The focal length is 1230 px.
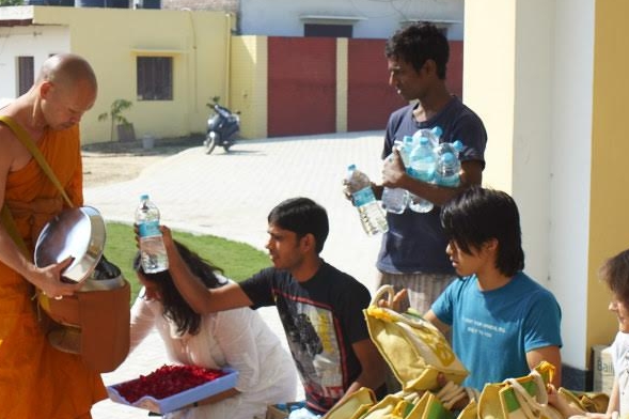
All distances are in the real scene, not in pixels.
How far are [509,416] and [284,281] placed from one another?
147 cm

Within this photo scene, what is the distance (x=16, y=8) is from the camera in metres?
28.6

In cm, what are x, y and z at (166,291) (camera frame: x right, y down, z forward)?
(-64, 35, 527)

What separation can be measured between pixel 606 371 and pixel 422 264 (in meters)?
1.18

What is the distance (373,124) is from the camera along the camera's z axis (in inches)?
1302

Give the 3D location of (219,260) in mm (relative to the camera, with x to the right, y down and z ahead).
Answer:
(-1124, 601, 14557)

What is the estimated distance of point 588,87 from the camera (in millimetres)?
5731

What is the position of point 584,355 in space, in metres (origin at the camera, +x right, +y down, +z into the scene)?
(1.28, 0.69, 5.77)

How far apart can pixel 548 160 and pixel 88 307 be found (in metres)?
2.51

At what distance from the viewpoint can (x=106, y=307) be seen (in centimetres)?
451

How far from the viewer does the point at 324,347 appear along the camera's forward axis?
190 inches

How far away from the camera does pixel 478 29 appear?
604 centimetres

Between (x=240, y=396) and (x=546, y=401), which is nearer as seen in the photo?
(x=546, y=401)

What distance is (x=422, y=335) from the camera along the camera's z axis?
4024mm

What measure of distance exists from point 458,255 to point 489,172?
5.99ft

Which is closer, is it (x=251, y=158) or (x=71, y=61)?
(x=71, y=61)

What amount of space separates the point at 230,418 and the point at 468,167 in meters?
1.52

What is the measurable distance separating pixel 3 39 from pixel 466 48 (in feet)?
85.9

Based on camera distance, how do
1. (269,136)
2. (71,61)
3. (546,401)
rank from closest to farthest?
(546,401) < (71,61) < (269,136)

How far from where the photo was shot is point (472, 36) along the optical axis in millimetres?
6095

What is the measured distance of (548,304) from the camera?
13.6 feet

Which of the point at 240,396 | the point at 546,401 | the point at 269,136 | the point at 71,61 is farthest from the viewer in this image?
the point at 269,136

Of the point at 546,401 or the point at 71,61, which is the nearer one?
the point at 546,401
